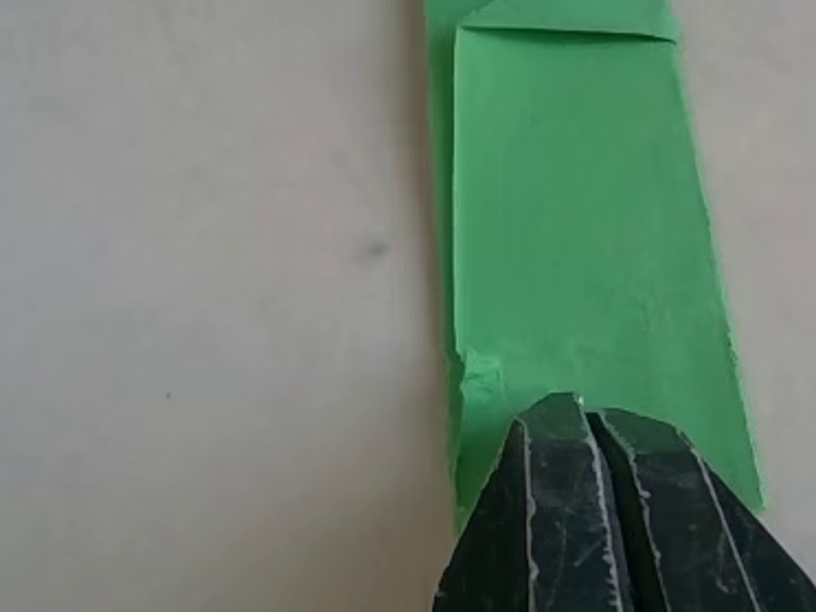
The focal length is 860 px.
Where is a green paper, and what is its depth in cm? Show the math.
Location: (582, 286)
Endpoints: (437, 166), (693, 150)
Apparent span = √((693 − 437)² + (166 − 150)²) = 256 px
True span ≈ 3.7 cm
Distance from the camera = focal length × true span / apparent span = 860 × 3.7 / 256 = 12.4 cm
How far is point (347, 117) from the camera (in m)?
0.131
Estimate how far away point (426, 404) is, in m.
0.112
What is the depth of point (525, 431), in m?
0.083
